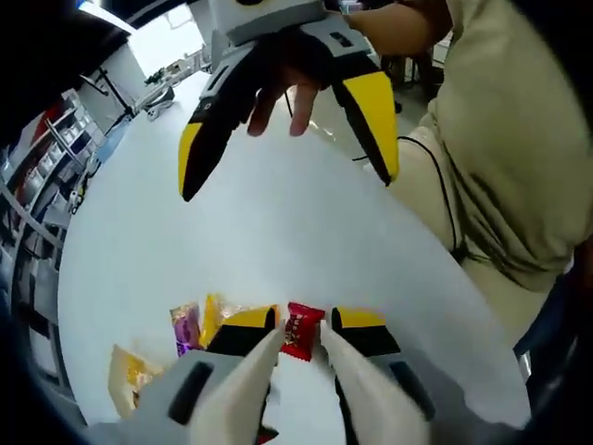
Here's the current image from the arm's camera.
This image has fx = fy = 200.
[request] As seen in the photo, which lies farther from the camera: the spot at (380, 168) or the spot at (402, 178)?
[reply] spot at (402, 178)
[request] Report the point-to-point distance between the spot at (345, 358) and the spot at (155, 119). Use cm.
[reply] 95.4
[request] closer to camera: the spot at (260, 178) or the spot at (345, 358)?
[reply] spot at (345, 358)
